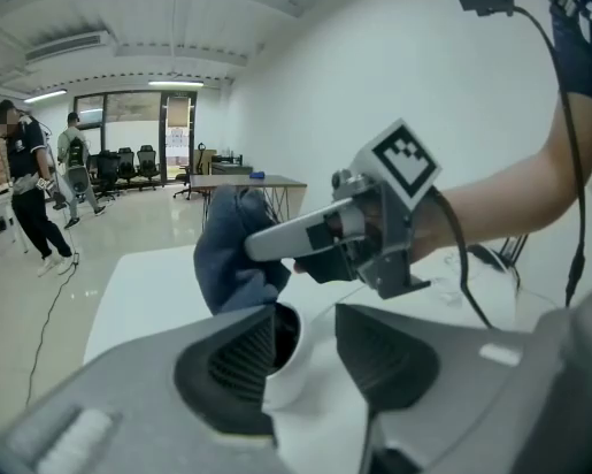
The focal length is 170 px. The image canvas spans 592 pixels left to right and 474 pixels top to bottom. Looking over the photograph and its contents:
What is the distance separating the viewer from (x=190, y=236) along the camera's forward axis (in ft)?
6.494

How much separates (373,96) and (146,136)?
520.1cm

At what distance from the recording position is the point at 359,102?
961mm

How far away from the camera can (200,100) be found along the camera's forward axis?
338.8 centimetres

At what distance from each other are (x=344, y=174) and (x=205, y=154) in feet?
13.444

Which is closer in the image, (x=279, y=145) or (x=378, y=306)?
(x=378, y=306)

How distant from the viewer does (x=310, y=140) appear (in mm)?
1432

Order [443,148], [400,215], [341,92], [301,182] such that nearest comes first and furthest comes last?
[400,215], [443,148], [341,92], [301,182]

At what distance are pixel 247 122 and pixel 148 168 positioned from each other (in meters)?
3.034

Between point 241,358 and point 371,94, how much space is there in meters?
1.376

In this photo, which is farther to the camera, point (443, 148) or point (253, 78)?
point (253, 78)

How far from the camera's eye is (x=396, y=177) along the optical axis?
11.7 cm

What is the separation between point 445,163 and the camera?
657mm

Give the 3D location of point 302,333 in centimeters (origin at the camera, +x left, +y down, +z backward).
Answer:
(-0.5, 7.3, -12.3)

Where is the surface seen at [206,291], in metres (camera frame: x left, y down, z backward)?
(0.077, 0.048, -0.138)

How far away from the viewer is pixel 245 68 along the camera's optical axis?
7.967 feet

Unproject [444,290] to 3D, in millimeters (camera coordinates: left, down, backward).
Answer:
(-332, 128, -315)

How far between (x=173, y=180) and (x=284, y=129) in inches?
150.74

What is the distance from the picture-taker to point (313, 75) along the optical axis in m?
1.219

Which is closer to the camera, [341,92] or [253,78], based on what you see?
[341,92]

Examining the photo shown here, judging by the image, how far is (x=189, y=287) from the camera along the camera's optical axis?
28.5 centimetres

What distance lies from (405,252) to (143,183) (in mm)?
5226

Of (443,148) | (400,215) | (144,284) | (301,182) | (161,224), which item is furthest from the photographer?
(161,224)
